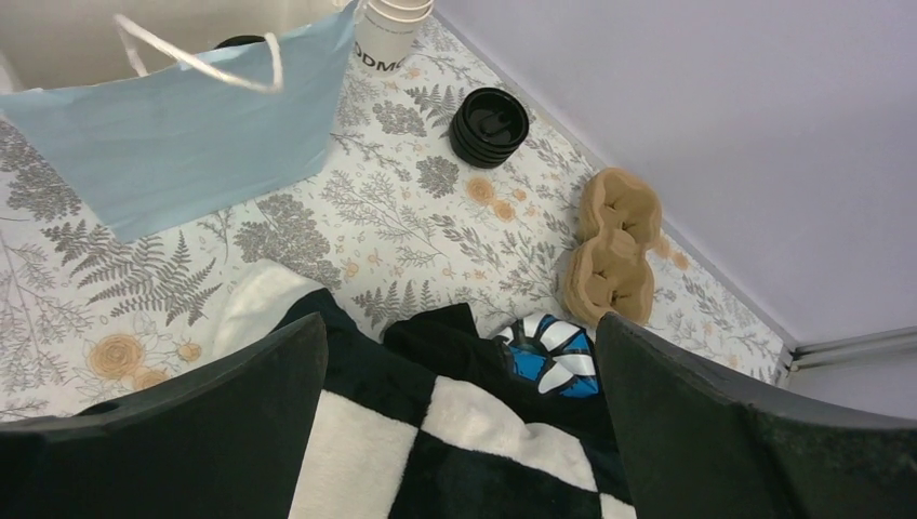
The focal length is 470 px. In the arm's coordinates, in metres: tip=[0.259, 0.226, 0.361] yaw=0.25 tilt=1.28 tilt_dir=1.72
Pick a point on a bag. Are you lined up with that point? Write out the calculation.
Bag: pixel (173, 143)
Going straight down, the gripper lands at: (362, 397)
Offset right in the picture ~ -0.159 m
Offset up in the picture ~ 0.179 m
Picture right, in the arm's axes = (cos(yaw), sin(yaw)) = (cos(0.25), sin(0.25)) = (0.969, 0.247)
Picture up, in the arm's axes = (-sin(yaw), cos(yaw)) = (-0.247, 0.969)
Move = offset right * picture right + offset up * picture up = -0.159 * (0.969, 0.247) + 0.179 * (-0.247, 0.969) = (-0.198, 0.134) m
Goal = tip + move = (0.259, 0.226) + (-0.198, 0.134) = (0.061, 0.360) m
Distance to move = sqrt((-0.198)**2 + 0.134**2) = 0.239 m
Lined up (within 0.02 m)? 0.239 >= 0.02, so no
